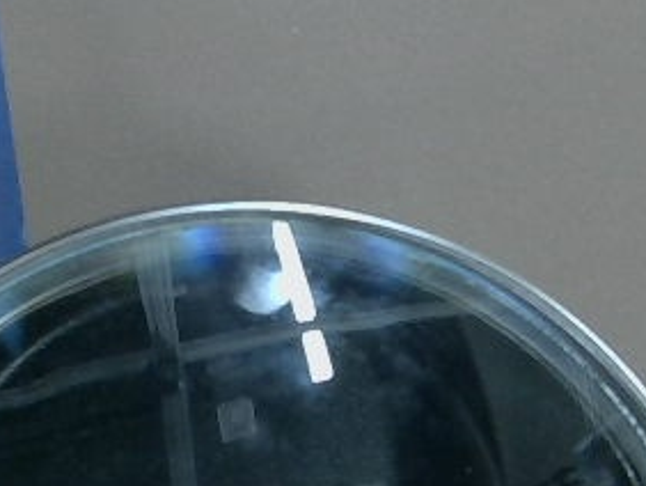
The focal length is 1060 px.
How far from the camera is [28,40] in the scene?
269 millimetres

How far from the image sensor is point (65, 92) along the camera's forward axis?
0.886 ft

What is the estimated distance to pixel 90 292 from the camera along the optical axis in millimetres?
229

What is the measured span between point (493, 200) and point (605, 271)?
0.114ft

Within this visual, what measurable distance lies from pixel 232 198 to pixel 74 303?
61 millimetres

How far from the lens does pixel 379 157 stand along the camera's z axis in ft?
0.922

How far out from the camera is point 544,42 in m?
0.289

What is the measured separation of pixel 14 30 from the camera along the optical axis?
26.9cm

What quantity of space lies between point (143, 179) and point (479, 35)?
0.096 metres

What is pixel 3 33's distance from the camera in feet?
0.881

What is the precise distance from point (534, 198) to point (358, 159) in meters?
0.047

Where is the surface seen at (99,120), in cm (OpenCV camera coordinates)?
(-5.8, -3.2, 27.1)

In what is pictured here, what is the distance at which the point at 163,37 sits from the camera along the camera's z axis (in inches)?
10.82

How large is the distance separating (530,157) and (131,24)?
0.109 metres

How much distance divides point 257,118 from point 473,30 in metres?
0.061

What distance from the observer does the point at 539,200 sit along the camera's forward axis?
28.6cm

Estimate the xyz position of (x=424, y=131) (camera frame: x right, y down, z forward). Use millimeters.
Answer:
(26, -29, 283)

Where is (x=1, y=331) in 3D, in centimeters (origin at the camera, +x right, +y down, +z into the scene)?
(-7.0, 1.9, 22.4)
